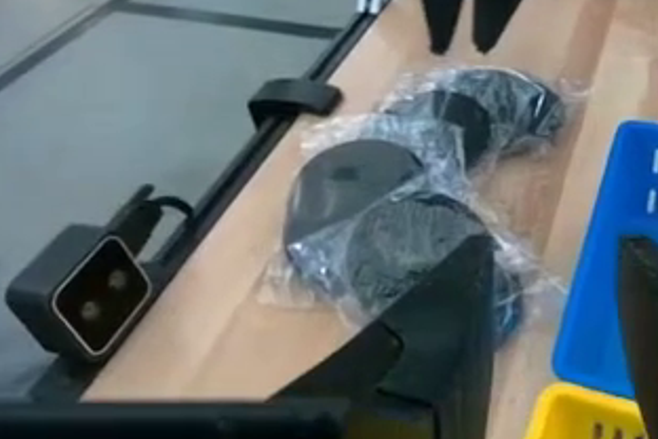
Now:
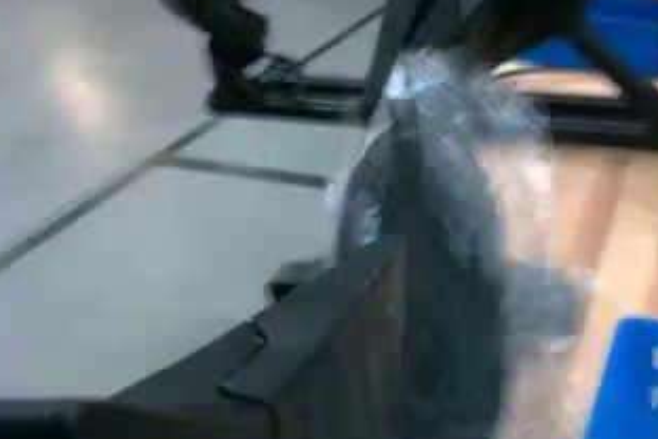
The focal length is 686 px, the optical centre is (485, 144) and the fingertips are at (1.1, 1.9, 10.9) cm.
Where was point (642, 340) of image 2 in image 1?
[640, 143]
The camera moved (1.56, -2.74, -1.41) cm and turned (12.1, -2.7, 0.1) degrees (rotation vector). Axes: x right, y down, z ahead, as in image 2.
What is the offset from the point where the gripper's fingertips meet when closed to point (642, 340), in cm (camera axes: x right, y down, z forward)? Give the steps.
Match in image 1: (640, 143)
Lens distortion: small
Without the rotation = (640, 143) rotated by (-12.1, 2.7, -0.1) degrees = (679, 291)
Shift in y = 291 - 340 = -49 px
Pixels from centre = 291 - 144 = 147 px
Depth = (focal length * move down - pixels from centre * move ahead) / shift = (686 * (-2.74) - 147 * (-1.41)) / (-49) = (-1879.64 - (-207.27)) / (-49) = -1672.37 / (-49) = 34.1 cm
Right of the camera = (x - centre x) * depth / focal length = (642 - 485) * 34.1 / 686 = 7.8 cm
Down from the camera = (y - centre y) * depth / focal length = (340 - 144) * 34.1 / 686 = 9.7 cm
From the fingertips = (right, down, depth) - fingertips = (7.8, 9.7, 34.1) - (1.1, 1.9, 10.9) = (6.7, 7.8, 23.2) cm
Would the fingertips close on that exact spot? no
